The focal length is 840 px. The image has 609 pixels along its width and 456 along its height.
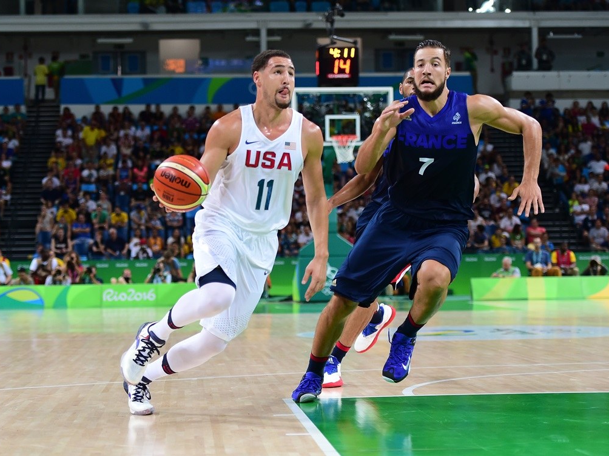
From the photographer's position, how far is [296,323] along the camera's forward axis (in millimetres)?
13695

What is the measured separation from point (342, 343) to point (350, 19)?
78.8ft

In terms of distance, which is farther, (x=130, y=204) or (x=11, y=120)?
(x=11, y=120)

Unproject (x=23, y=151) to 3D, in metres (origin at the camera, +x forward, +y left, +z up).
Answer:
(27.32, 9.14, 2.51)

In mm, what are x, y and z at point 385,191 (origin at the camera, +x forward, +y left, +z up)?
(7148, -689, 310)

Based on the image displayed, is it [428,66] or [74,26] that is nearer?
[428,66]

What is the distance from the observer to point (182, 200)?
541 cm

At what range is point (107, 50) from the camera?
3279 centimetres

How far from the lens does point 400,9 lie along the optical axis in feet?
98.5

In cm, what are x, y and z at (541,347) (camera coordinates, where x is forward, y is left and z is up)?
(949, -268, -136)

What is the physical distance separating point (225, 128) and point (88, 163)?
2001cm

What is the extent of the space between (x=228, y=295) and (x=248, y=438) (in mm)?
971

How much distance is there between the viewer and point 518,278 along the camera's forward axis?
1956 cm

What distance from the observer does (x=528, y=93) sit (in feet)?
96.7

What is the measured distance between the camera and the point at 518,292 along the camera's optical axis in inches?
768

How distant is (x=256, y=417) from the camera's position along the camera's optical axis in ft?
18.2

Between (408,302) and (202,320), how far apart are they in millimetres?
13617

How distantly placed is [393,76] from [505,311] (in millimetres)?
15023

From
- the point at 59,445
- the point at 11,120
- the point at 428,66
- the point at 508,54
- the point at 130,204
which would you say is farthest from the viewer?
the point at 508,54

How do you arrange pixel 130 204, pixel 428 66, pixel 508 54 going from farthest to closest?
1. pixel 508 54
2. pixel 130 204
3. pixel 428 66

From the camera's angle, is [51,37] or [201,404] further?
[51,37]

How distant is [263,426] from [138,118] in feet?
78.2

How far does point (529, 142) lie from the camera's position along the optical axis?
585 cm
